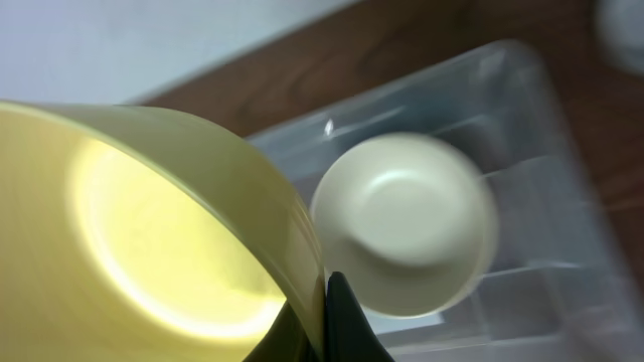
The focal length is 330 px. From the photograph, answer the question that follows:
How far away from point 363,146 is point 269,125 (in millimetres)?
202

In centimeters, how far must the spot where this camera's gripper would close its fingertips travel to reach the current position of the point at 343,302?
2.5

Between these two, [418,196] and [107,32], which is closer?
[418,196]

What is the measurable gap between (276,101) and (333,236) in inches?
9.57

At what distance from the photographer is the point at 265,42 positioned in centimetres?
49.9

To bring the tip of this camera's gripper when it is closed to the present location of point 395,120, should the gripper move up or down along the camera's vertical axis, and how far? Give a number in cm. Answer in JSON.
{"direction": "up", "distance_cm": 11.0}

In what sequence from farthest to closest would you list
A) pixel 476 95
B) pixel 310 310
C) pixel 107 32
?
pixel 107 32 > pixel 476 95 > pixel 310 310

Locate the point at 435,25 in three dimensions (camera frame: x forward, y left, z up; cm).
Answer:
(40.9, -14.6, 19.4)

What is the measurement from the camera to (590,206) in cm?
32.2

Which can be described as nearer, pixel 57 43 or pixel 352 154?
pixel 352 154

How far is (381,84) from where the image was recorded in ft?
1.40

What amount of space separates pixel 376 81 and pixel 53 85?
20.47 inches

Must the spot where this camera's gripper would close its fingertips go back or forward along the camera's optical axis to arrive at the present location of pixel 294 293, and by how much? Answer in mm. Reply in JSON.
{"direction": "back", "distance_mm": 24}

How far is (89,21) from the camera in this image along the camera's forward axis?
40.4 centimetres

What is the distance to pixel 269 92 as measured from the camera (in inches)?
19.64

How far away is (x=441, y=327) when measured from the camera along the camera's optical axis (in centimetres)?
36.0

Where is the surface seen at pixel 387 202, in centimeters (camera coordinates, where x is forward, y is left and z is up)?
(37.5, -7.9, -2.6)

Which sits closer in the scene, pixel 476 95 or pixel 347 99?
pixel 476 95

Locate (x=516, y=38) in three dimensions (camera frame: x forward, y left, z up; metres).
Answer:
(0.370, -0.226, 0.161)

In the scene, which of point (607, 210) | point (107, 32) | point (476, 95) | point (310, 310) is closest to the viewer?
point (310, 310)

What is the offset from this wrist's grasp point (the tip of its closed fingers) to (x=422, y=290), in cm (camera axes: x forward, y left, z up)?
(24.0, -10.6, -7.9)

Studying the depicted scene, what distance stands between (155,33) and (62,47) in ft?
0.43

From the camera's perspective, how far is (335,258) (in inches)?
13.41

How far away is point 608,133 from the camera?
0.32 meters

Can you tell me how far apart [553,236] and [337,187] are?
0.23 meters

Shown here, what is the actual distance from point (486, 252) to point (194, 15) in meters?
0.43

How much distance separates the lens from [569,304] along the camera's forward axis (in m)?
0.32
